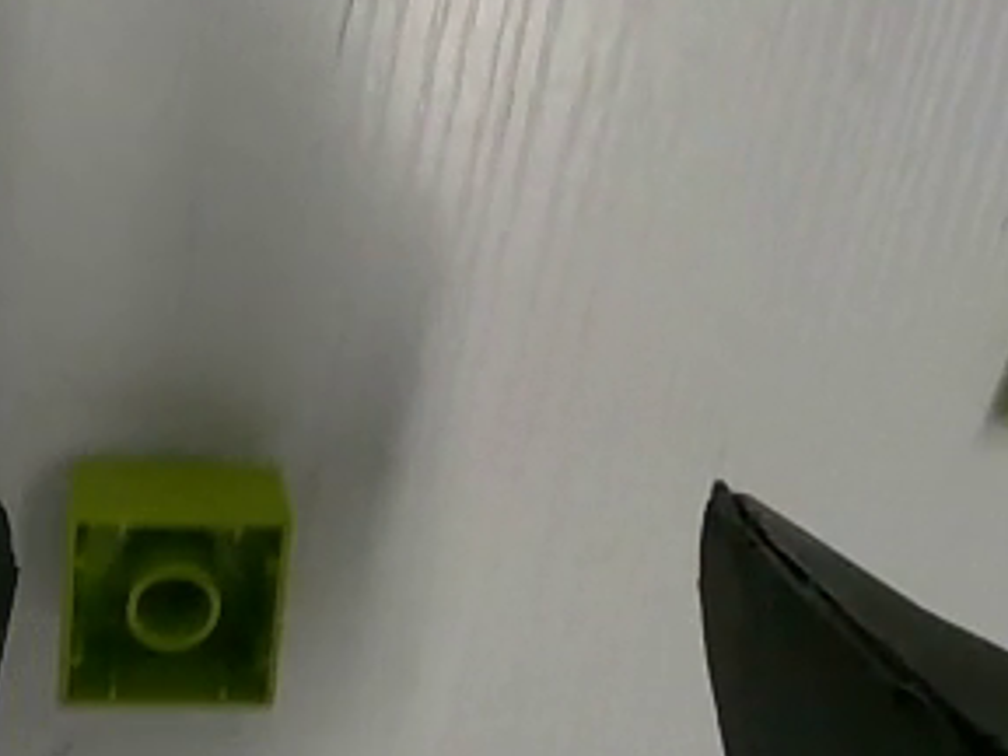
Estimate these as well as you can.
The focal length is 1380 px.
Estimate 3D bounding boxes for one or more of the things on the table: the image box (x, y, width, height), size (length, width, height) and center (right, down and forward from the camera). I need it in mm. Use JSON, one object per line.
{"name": "green toy block", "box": [60, 458, 230, 249], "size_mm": [33, 32, 23], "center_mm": [-50, 29, 206]}

